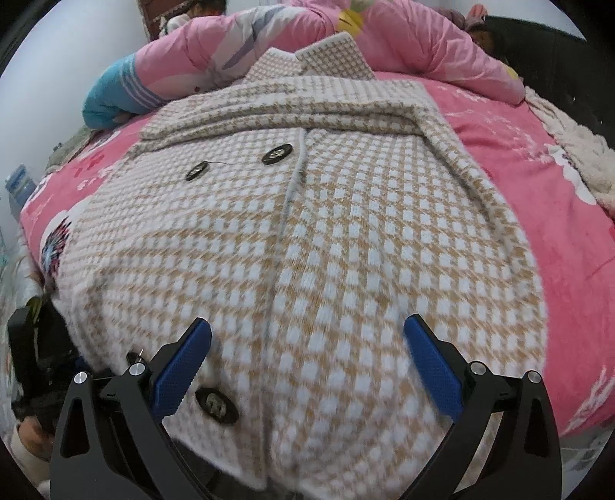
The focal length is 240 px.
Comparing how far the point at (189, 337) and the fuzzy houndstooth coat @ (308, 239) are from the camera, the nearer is the point at (189, 337).
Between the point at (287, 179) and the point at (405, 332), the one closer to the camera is the point at (405, 332).
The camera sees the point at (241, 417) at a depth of 9.6 centimetres.
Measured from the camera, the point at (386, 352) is 10.0 centimetres away.
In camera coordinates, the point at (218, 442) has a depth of 9.1 centimetres.
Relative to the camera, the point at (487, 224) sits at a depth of 12.9 centimetres.
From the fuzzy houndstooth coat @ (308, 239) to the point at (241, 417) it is 10.1 centimetres.
